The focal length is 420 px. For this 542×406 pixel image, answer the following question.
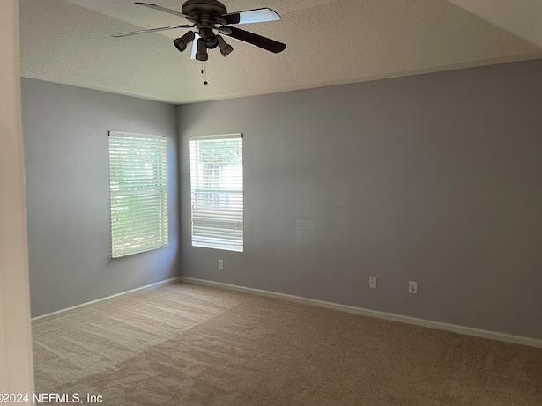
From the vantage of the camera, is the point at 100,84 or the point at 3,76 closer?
the point at 3,76

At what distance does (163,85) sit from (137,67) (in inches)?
23.0

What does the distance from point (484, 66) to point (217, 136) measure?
3097 mm

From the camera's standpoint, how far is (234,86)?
478 centimetres

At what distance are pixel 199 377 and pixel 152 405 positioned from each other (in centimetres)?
44

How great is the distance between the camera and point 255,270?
17.2ft

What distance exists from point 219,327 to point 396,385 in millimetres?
1825

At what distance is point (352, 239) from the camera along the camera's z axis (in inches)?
177

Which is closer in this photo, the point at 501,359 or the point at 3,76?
the point at 3,76

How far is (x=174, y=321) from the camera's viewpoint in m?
4.34

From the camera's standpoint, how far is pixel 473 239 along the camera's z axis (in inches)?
151

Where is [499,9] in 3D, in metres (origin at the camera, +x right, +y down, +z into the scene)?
(1.56, -1.33, 2.87)

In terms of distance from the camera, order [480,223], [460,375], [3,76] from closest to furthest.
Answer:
[3,76], [460,375], [480,223]

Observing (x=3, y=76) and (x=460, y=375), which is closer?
(x=3, y=76)

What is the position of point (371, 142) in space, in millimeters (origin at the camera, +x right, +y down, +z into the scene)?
(1034, -626, 4319)

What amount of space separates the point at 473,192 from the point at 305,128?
1.87 metres

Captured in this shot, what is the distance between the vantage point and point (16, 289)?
1.37 feet

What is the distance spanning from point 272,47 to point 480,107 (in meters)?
2.20

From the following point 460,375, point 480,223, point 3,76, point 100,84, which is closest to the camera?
point 3,76

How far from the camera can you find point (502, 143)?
3.66 m

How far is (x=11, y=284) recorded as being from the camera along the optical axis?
0.41m

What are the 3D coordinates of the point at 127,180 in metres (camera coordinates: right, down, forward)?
(-1.73, -0.28, 5.08)

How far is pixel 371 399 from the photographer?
2.84m
